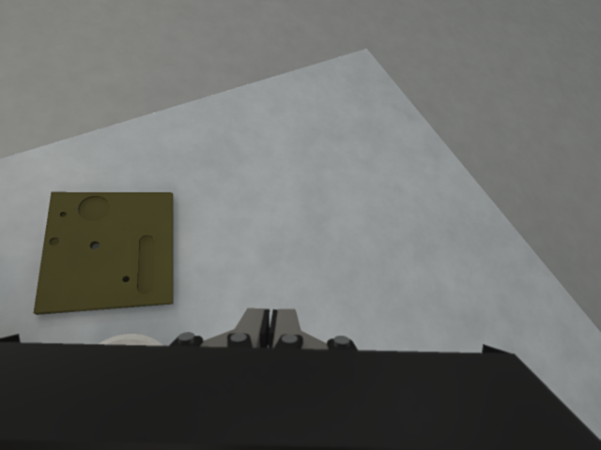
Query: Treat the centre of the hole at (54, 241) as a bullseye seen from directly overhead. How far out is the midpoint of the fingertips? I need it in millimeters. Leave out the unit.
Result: 235
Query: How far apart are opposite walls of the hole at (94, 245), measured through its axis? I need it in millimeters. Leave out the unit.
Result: 10
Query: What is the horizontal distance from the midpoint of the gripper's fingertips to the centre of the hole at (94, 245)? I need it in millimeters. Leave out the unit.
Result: 201
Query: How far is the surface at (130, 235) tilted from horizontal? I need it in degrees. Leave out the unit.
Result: 0
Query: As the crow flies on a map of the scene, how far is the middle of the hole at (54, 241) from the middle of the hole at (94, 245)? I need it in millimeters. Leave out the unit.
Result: 41
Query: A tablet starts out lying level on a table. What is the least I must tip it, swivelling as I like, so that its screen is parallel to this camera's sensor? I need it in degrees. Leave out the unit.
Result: 28
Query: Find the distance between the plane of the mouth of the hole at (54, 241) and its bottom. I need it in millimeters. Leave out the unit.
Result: 4
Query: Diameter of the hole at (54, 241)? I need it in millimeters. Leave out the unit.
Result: 10
